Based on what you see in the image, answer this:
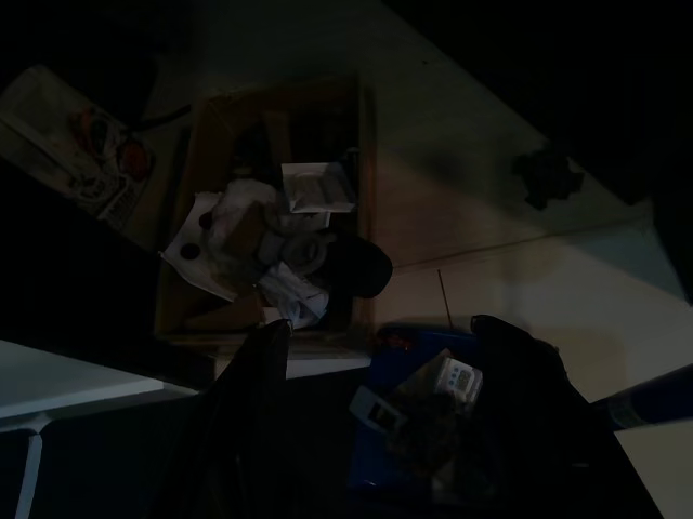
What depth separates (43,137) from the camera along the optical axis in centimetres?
86.4

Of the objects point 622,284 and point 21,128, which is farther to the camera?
point 21,128

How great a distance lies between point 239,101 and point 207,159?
0.122 m

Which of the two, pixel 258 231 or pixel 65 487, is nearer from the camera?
pixel 258 231

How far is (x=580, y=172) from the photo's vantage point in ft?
2.538

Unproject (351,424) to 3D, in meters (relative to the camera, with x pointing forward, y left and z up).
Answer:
(0.700, -0.013, -0.267)

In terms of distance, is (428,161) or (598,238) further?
(428,161)

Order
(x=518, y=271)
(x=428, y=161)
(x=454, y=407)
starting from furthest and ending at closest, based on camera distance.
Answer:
(x=428, y=161), (x=518, y=271), (x=454, y=407)

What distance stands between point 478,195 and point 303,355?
426mm

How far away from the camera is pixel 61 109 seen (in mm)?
878

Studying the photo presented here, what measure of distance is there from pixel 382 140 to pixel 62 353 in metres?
0.663

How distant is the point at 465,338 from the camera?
67.9 centimetres

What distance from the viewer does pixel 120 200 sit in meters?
0.942

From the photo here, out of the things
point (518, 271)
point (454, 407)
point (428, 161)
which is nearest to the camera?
point (454, 407)

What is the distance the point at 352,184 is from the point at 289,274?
0.725 feet

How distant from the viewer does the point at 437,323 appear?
28.77 inches

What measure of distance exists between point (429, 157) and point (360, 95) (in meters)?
0.209

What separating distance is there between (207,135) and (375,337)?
47.9cm

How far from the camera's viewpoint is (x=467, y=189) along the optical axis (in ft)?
2.702

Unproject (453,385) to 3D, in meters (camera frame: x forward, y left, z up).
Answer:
(0.644, -0.161, -0.189)

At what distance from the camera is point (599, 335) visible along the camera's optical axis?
2.169 ft

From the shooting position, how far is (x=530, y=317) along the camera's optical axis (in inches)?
27.53

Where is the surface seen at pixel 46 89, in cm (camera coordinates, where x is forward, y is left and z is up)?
(86.9, 58.2, 32.8)
